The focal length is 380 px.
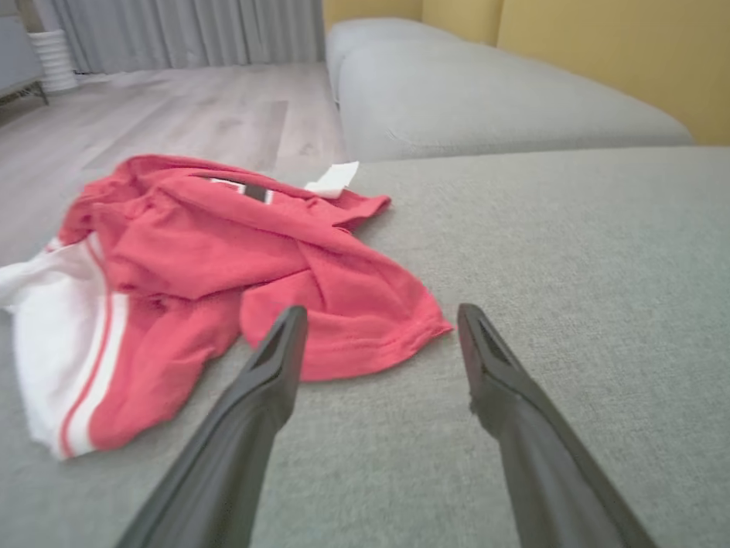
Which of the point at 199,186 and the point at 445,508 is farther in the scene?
the point at 199,186

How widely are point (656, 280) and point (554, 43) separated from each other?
116.3 centimetres

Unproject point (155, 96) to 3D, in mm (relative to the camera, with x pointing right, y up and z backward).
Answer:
(-1287, 1090, -2376)

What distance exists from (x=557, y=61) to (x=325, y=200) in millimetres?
1132

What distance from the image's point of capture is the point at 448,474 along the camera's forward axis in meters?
0.145

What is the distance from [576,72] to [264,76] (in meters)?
2.385

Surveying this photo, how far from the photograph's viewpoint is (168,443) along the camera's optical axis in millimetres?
161

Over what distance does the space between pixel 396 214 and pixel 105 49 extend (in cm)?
386.6

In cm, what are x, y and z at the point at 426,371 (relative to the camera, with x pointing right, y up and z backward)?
(3.0, -4.7, -18.0)

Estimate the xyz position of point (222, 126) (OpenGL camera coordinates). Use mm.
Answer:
(-673, 697, -1833)

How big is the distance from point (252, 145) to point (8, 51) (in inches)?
64.27

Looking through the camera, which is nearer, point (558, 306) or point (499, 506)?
point (499, 506)

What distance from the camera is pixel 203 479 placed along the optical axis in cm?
6.0

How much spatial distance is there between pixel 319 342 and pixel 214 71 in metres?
3.409

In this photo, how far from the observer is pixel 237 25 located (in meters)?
3.086

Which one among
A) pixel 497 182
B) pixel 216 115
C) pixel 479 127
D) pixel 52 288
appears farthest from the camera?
pixel 216 115

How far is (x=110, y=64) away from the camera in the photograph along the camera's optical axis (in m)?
3.120

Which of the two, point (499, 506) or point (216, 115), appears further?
point (216, 115)

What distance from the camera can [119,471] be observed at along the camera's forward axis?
0.154 meters

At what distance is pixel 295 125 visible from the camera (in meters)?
1.808

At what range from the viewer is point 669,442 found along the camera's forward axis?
0.493ft

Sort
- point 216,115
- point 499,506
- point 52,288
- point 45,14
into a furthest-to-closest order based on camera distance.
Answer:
point 45,14
point 216,115
point 52,288
point 499,506

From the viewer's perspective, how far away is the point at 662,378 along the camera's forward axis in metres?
0.171
